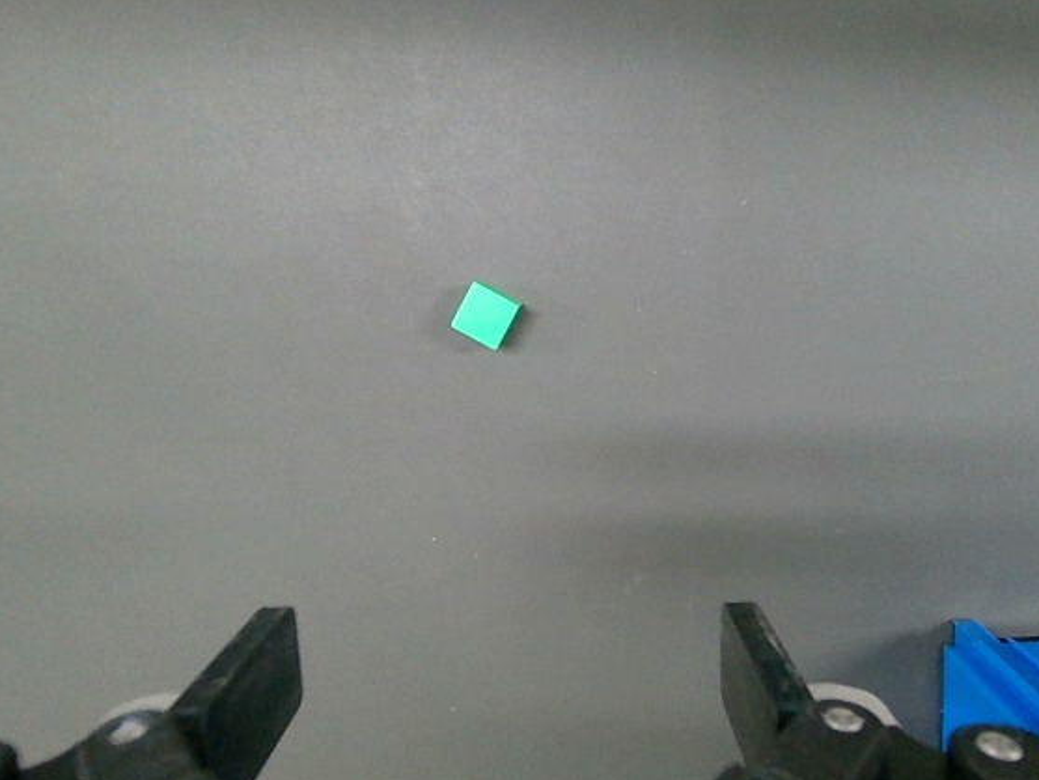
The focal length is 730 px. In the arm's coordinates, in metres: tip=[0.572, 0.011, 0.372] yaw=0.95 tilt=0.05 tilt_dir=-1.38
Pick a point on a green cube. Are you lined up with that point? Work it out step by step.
Green cube: at (487, 316)
Going straight down, the gripper lands at: (561, 400)
Error right in the image ≈ -0.049 m
Error up in the image ≈ 0.065 m
Image right, in the arm's axes = (cos(yaw), sin(yaw)) = (cos(0.95), sin(0.95)) = (0.582, 0.813)
Image up, in the arm's axes = (-sin(yaw), cos(yaw)) = (-0.813, 0.582)
Move = error right × image right + error up × image up = -0.049 × (0.582, 0.813) + 0.065 × (-0.813, 0.582) = (-0.081, -0.002) m
Target = tip + move = (0.572, 0.011) + (-0.081, -0.002) = (0.491, 0.009) m
Length of the move = √((-0.081)² + (-0.002)²) = 0.081 m
Lined up (within 0.02 m)? 0.081 ≥ 0.02, so no
